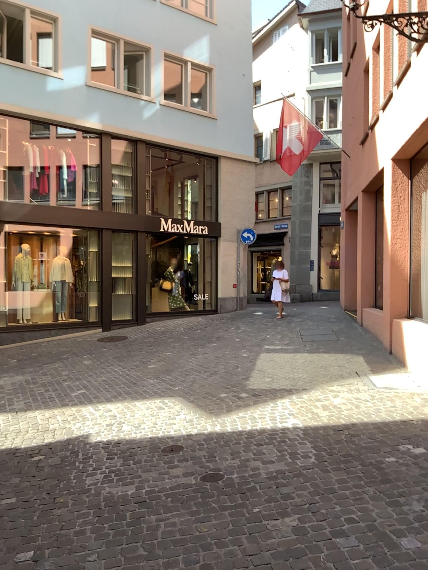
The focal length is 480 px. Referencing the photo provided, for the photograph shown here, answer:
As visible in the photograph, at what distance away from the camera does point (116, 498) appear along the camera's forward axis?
10.8 feet

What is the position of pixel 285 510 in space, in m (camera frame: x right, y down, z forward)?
(0.44, 1.40, 2.94)

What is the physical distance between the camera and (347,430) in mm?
4324

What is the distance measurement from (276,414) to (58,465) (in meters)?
2.18

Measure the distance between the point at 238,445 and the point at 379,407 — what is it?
1684 mm

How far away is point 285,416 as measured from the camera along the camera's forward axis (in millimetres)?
4863

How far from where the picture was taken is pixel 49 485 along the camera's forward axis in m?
3.60

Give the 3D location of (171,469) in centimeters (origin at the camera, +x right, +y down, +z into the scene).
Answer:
(-34, 146, 372)

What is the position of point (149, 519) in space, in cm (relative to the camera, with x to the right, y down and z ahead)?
(-41, 147, 296)

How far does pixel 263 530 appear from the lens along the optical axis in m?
2.72

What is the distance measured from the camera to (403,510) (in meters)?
2.86

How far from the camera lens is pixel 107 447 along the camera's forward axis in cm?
435

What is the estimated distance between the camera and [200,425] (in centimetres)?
483

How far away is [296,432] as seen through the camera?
14.4ft
